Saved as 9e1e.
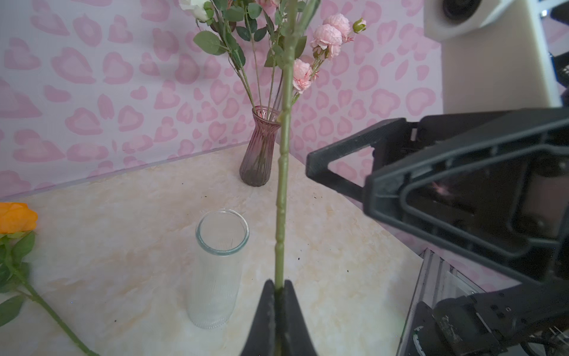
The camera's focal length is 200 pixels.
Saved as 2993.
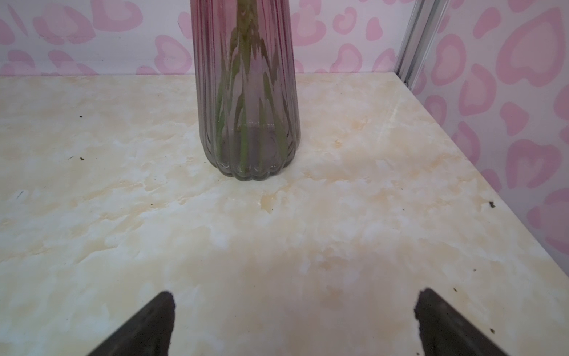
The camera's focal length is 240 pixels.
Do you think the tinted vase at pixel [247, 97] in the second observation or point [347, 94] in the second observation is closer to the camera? It's the tinted vase at pixel [247, 97] in the second observation.
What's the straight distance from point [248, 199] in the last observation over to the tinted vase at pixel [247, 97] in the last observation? I'd say 3.5 in.
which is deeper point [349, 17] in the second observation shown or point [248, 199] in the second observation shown Probably point [349, 17] in the second observation shown.
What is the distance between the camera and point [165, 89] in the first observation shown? I'd estimate 21.0 in.
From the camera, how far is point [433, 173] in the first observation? 3.1 in, roughly.
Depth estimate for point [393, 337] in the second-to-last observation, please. I'd say 16.3 in.
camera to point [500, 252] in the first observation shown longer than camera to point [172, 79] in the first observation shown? no
